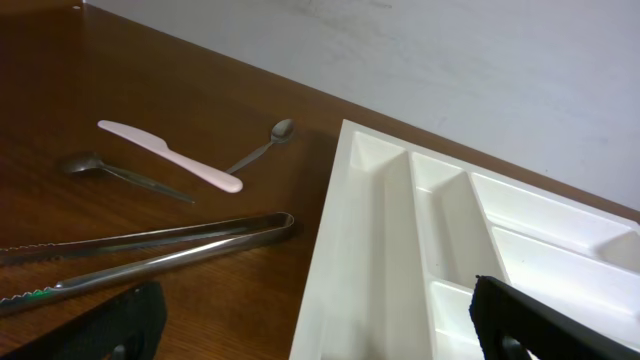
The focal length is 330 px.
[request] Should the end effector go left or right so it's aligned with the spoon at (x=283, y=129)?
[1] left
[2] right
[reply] 1
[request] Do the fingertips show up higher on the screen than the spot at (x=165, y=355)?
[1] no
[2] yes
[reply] 2
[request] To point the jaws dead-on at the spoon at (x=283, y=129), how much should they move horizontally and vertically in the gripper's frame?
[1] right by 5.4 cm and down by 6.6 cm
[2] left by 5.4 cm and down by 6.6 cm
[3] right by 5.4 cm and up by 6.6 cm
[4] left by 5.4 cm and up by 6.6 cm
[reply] 2
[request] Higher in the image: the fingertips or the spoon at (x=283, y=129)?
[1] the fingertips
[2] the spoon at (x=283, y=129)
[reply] 2
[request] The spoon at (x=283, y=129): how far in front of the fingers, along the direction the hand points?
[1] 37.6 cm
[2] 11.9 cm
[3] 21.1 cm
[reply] 1
